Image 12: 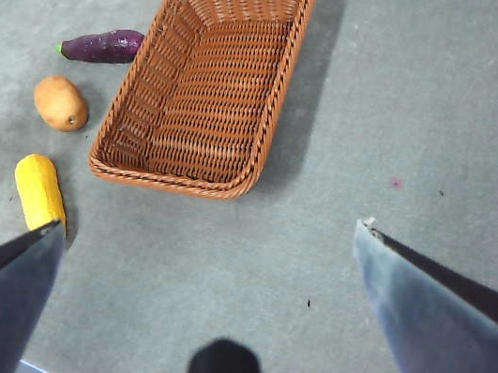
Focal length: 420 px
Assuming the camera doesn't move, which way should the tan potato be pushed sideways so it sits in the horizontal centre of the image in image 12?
right
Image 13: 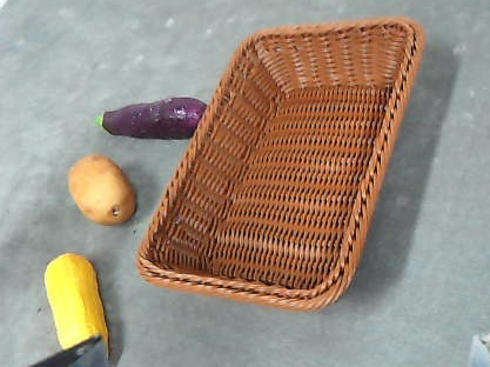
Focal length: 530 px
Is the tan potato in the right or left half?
left
